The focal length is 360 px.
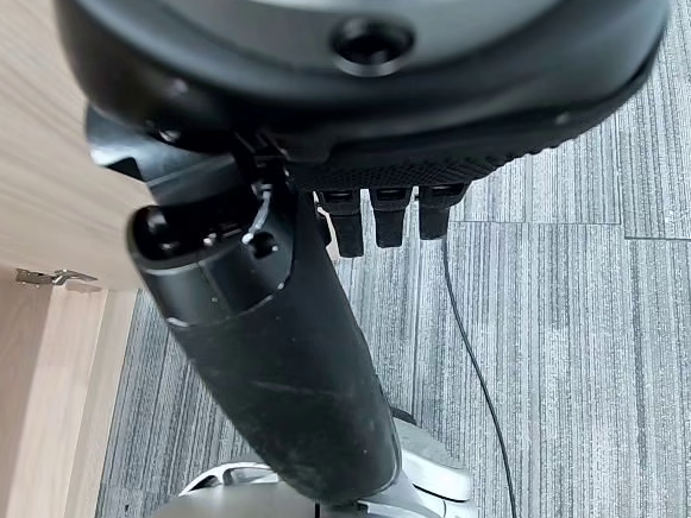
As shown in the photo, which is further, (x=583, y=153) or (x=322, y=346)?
(x=583, y=153)

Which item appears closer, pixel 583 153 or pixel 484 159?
pixel 484 159

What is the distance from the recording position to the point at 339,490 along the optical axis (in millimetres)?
112

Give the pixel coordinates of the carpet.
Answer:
(590, 341)

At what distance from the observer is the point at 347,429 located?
0.096 m

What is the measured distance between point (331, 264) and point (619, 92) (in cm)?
5.7

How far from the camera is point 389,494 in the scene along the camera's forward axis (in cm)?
13.8

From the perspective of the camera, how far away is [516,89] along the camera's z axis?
0.047 metres

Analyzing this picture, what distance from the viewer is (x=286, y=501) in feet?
0.461

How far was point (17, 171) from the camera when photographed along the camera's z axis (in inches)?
7.50

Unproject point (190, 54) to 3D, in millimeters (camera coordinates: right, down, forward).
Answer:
(-18, -24, 44)

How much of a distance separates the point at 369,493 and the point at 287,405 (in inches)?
2.56

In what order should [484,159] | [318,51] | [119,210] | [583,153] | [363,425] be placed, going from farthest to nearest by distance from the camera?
[583,153] > [119,210] > [363,425] > [484,159] > [318,51]

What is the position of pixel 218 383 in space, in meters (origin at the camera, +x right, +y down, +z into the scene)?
(-0.028, 0.027, 0.077)

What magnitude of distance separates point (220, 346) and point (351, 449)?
0.188 ft

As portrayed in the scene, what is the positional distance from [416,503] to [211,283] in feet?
0.455

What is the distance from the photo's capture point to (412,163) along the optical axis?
6.4 cm

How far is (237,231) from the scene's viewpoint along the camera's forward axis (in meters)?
0.065
